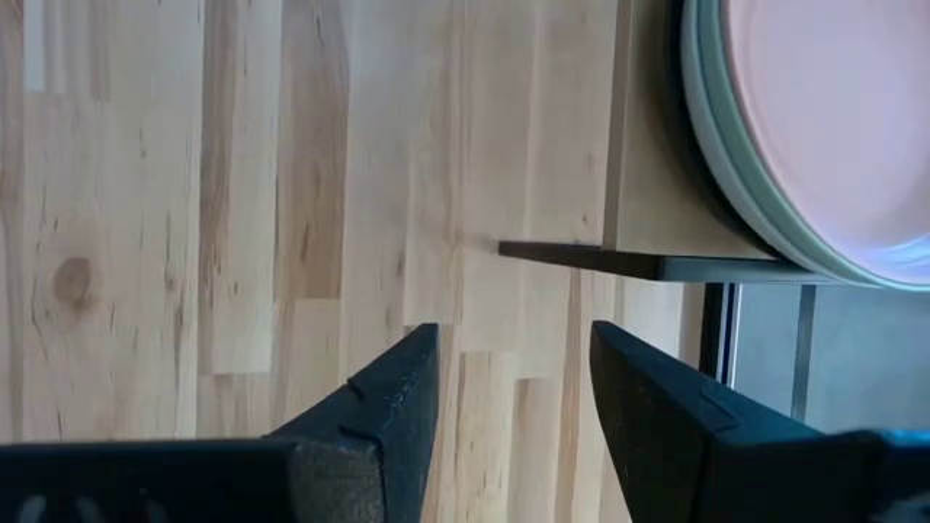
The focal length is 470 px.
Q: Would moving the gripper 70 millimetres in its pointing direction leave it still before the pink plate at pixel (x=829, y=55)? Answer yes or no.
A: yes
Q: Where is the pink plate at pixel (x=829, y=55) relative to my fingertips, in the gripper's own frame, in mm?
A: right 147, then up 69, then forward 132
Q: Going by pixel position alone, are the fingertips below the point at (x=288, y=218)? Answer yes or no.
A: yes
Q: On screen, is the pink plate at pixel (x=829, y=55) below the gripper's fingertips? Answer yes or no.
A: no
